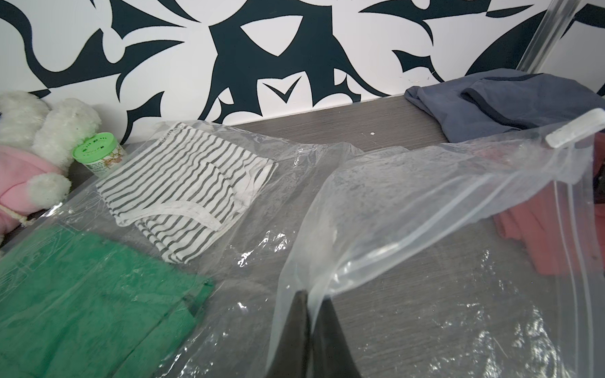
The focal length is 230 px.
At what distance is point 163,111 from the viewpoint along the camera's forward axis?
1.633 ft

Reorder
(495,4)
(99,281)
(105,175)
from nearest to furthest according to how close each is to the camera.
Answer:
(99,281)
(105,175)
(495,4)

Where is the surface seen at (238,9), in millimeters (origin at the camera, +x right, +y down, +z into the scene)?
(-114, -302, 395)

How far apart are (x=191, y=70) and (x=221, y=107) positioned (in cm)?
8.6

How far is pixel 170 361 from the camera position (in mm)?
247

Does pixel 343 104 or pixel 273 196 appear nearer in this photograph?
pixel 273 196

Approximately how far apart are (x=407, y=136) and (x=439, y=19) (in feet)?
0.84

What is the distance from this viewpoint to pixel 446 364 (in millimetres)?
224

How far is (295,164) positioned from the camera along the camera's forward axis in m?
0.41

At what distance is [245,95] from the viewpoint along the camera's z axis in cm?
50.1

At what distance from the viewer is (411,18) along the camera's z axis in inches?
17.80

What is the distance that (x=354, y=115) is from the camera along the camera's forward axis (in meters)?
0.51

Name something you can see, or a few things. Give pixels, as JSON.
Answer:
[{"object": "vacuum bag", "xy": [434, 255]}, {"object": "small white slider", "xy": [579, 127]}]

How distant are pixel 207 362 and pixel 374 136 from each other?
0.42 metres

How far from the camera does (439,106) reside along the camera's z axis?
46.2 centimetres

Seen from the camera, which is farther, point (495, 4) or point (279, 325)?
point (495, 4)

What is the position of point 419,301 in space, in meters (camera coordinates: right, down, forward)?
(0.132, 0.118, 0.259)

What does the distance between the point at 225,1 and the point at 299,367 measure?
49.5 cm
